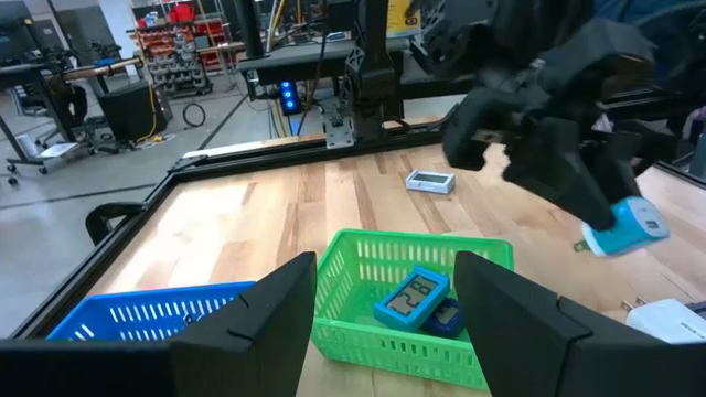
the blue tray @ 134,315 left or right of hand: Left.
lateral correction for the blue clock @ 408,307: Right.
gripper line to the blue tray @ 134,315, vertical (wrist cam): 0.13 metres down.
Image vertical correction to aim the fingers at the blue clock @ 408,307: Down.
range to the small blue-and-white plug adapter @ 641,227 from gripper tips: 0.19 metres.
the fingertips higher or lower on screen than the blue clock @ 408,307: Higher.
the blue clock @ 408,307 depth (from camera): 0.28 metres.
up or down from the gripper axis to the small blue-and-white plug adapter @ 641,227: Down.
